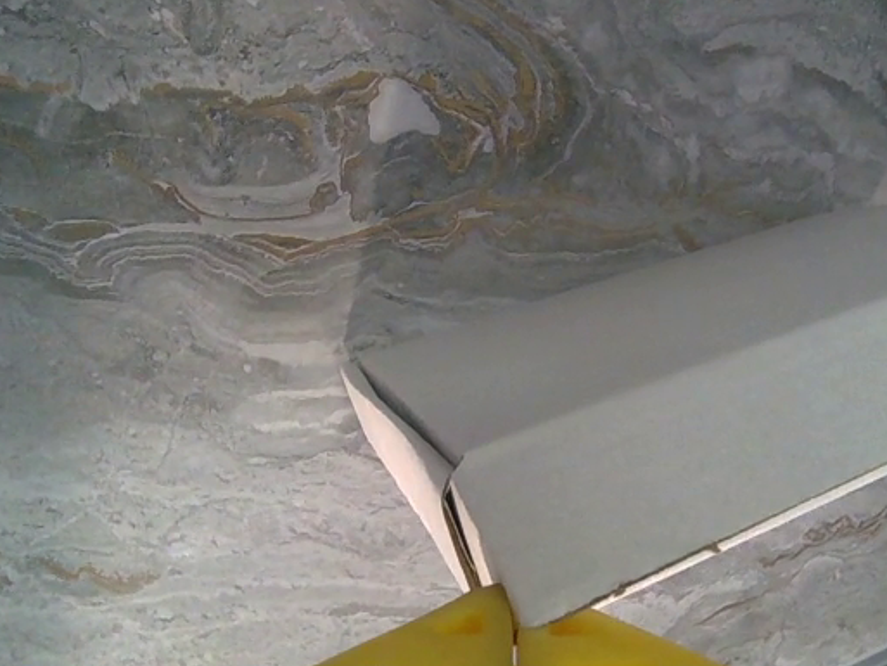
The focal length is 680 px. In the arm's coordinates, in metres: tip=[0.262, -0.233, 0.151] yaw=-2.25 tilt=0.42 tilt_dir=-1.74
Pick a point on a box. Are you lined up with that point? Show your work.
Box: at (590, 441)
Going straight down, the gripper lands at: (361, 395)
Gap right in the image: about 0.015 m
Gap up in the image: about 0.023 m, after correcting for the viewing angle (in raw pixels, the point is below the landing spot)
Image right, in the arm's axes = (cos(yaw), sin(yaw)) = (cos(-2.25), sin(-2.25)) = (-0.628, -0.778)
Image up, in the arm's axes = (-sin(yaw), cos(yaw)) = (0.778, -0.628)
Move = gap right * image right + gap up * image up = 0.015 * (-0.628, -0.778) + 0.023 * (0.778, -0.628) = (0.008, -0.026) m
Goal = tip + move = (0.262, -0.233) + (0.008, -0.026) = (0.270, -0.259) m
Distance to move = sqrt(0.008^2 + (-0.026)^2) = 0.027 m
Lined up (within 0.02 m)? 0.027 >= 0.02, so no
